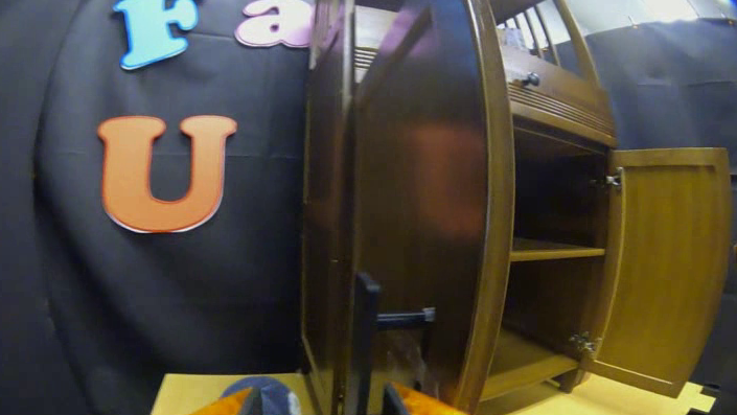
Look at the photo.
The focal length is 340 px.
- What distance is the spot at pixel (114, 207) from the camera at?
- 54.7 cm
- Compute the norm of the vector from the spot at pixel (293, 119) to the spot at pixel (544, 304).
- 75.6 cm
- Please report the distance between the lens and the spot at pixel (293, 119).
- 73.4 cm
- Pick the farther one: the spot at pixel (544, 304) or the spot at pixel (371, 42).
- the spot at pixel (544, 304)
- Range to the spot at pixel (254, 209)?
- 68.5 cm
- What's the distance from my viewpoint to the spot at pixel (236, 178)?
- 67.1 cm
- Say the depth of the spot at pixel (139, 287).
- 56.4 cm
